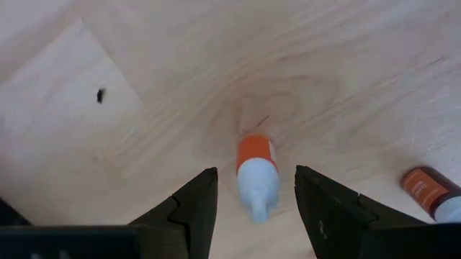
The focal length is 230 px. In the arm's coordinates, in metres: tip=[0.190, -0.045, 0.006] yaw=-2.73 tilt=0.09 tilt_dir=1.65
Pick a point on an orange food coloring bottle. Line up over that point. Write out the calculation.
Orange food coloring bottle: pixel (256, 173)
Where the gripper would land: (253, 172)
Gap right in the picture: about 0.000 m
Gap up in the picture: about 0.008 m
Picture right, in the arm's axes = (cos(yaw), sin(yaw)) = (cos(-2.73), sin(-2.73)) = (-0.916, -0.400)
Picture up, in the arm's axes = (-sin(yaw), cos(yaw)) = (0.400, -0.916)
Move = gap right * picture right + gap up * picture up = 0.000 * (-0.916, -0.400) + 0.008 * (0.400, -0.916) = (0.003, -0.007) m
New position = tip + move = (0.190, -0.045) + (0.003, -0.007) = (0.193, -0.052) m
Length of the move = sqrt(0.003^2 + (-0.007)^2) = 0.008 m
Already lined up (within 0.02 m)? 0.008 < 0.02, so yes
